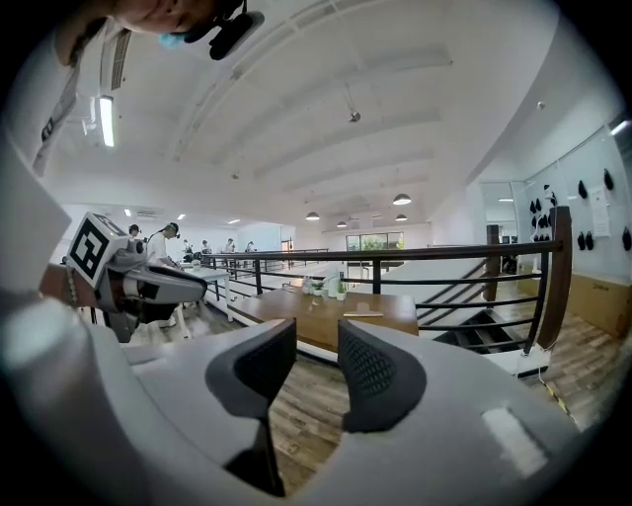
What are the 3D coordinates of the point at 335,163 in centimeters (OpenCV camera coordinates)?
(58.1, -251.0, 396.6)

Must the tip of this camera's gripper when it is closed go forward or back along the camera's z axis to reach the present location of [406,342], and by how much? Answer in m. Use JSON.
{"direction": "back", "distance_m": 0.042}

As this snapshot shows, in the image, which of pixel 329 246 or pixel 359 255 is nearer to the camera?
pixel 359 255

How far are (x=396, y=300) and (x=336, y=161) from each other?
13.770 feet

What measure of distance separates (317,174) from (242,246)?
379.2cm

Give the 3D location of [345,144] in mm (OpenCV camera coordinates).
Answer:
(737, -2597, 3211)

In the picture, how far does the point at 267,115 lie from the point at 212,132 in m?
1.32

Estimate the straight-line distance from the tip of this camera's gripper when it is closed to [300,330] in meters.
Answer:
0.53

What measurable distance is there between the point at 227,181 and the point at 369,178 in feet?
15.03

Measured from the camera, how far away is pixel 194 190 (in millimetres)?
3701

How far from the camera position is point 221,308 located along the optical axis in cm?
229.2

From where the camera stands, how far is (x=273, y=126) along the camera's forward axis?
101.01 inches

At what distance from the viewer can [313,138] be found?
305.4 cm

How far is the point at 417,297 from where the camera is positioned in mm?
2039

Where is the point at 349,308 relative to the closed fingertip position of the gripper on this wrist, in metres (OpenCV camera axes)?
(0.185, 0.254, 0.639)

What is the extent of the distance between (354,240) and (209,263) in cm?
508.3

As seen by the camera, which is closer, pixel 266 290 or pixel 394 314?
pixel 394 314

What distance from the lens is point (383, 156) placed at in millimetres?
3475

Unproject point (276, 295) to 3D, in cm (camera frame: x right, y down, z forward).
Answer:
(-27.5, 32.3, 103.8)

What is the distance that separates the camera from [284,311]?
753 mm

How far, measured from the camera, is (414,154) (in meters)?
3.15

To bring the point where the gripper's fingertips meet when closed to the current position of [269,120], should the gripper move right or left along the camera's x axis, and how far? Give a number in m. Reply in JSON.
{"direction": "left", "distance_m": 0.921}

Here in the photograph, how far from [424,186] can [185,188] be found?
7783 millimetres

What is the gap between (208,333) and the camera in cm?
165.4

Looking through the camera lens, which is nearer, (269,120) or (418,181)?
(269,120)

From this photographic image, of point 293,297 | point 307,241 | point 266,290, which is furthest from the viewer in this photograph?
point 307,241

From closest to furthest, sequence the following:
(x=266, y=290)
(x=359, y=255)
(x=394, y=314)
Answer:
(x=394, y=314) < (x=359, y=255) < (x=266, y=290)
